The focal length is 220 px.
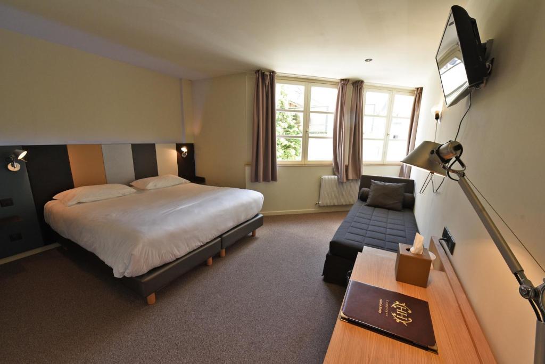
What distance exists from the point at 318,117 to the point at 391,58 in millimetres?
1503

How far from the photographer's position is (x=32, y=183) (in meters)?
2.52

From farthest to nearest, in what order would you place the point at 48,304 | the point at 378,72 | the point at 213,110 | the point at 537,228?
the point at 213,110
the point at 378,72
the point at 48,304
the point at 537,228

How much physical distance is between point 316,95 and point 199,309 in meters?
3.79

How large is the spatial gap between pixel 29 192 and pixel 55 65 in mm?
1550

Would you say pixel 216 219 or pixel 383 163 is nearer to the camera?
pixel 216 219

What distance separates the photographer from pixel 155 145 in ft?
12.3

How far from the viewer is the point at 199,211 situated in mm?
2369

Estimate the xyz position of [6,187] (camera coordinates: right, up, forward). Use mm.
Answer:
(-2866, -57, 2328)

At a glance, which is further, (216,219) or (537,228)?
(216,219)

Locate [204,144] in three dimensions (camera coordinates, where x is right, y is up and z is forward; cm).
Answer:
(-136, 74, 430)

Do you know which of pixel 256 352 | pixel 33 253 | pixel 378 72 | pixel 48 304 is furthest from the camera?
pixel 378 72

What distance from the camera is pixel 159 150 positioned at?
3.84m

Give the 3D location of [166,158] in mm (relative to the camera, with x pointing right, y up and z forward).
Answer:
(-1939, 430, 3973)

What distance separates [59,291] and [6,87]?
7.34 ft

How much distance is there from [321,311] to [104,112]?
12.3 feet

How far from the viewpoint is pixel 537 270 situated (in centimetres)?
66

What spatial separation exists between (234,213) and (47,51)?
2920 millimetres

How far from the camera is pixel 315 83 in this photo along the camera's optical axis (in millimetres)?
3951

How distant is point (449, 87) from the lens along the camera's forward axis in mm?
1554

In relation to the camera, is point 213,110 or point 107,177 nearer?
point 107,177

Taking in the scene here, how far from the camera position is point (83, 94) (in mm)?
2885

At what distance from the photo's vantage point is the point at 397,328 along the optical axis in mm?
859
